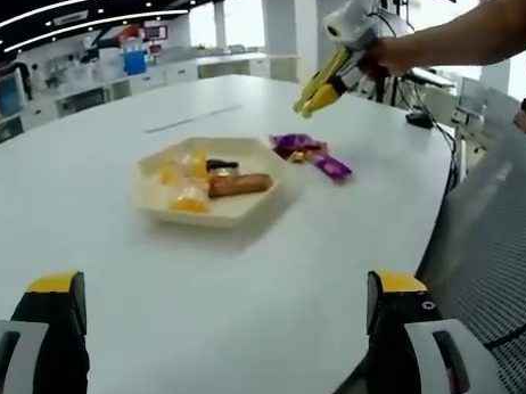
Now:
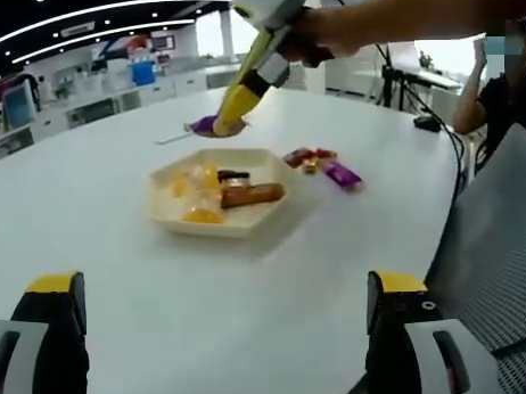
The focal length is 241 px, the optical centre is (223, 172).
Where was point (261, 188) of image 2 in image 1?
[249, 178]
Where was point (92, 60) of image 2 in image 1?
[84, 49]
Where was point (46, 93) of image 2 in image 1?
[38, 82]
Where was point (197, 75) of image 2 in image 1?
[189, 65]
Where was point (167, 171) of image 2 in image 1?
[155, 159]
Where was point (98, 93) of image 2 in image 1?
[89, 82]
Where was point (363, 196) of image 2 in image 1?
[353, 188]
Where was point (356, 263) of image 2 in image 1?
[347, 256]
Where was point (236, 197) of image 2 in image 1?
[224, 187]
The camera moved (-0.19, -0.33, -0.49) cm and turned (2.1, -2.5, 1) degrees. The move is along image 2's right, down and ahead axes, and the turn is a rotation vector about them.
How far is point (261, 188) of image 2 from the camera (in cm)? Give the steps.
Same point in image 1: (249, 178)
Lens distortion: small
Corrected for the turn = (249, 178) rotated by (-2.1, 2.5, -1) degrees = (260, 186)
Parallax in y = 186 - 188 = -2 px, too small to triangulate
Depth by eye ≈ 32.0 cm
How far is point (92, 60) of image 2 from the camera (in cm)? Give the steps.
Same point in image 1: (84, 49)
Lens distortion: too large to triangulate
Depth by eye ≈ 547.7 cm
